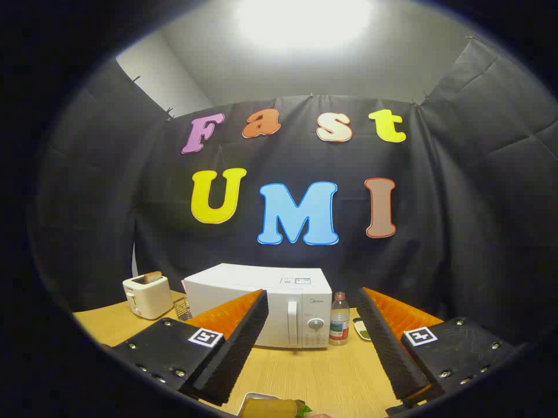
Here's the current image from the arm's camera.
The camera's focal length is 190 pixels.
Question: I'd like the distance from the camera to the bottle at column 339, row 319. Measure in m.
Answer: around 0.403 meters

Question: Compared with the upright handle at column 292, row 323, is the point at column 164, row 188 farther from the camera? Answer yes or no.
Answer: yes

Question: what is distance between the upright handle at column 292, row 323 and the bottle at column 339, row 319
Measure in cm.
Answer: around 13.0 centimeters

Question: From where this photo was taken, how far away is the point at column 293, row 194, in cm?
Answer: around 83.4 centimeters

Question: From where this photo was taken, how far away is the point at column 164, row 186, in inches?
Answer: around 38.5 inches

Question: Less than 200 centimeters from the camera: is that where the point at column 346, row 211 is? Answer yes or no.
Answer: yes

